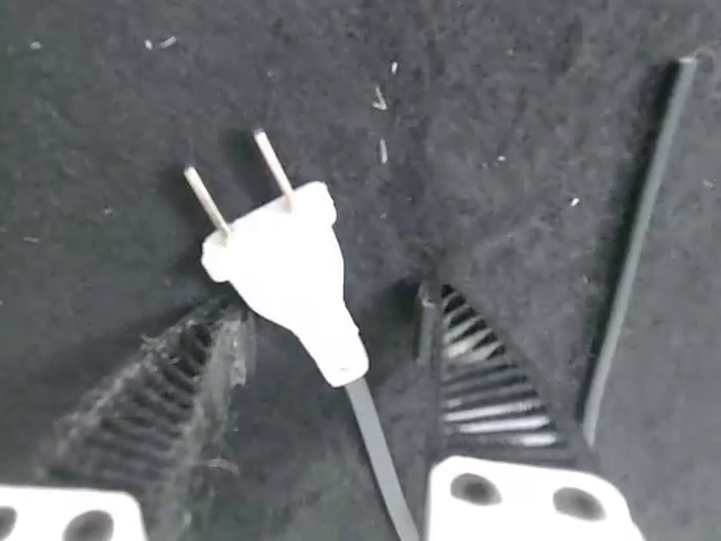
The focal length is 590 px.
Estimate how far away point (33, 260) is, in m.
0.106
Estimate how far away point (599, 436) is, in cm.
13.7
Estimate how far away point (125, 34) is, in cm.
9.4
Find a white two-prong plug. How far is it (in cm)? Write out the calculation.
Pixel: (279, 254)
Opposite edges: (213, 277), (340, 249)
Span in pixels = sqrt((340 - 213)^2 + (277 - 249)^2) = 130 px
Physical span ≈ 2.4 cm
Distance = focal length * physical span / span in pixels = 590 * 2.4 / 130 = 10.9 cm
